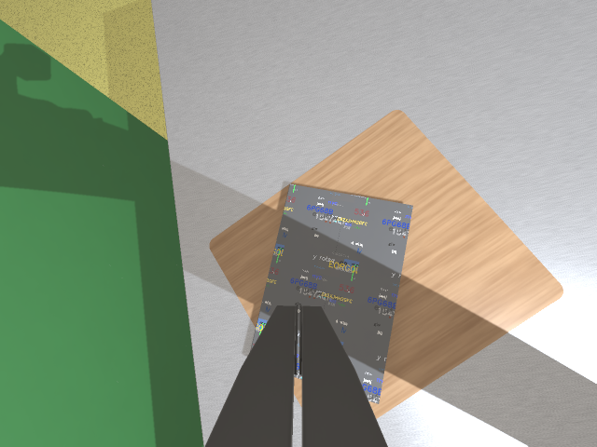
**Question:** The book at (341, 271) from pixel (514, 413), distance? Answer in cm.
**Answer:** 23.3cm.

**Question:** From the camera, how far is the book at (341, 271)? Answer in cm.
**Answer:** 31.7cm.

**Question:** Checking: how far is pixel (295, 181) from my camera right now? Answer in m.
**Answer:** 0.357m.

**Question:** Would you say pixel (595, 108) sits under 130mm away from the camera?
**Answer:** No.

